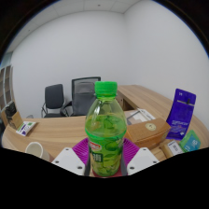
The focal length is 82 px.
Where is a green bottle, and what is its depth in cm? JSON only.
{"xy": [104, 131], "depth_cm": 8.3}
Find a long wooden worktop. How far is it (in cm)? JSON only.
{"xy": [56, 133], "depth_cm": 28.6}
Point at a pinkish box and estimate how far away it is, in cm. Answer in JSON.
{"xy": [147, 131], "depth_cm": 18.6}
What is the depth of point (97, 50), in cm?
119.6
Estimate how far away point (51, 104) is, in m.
1.119
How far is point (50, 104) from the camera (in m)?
1.115
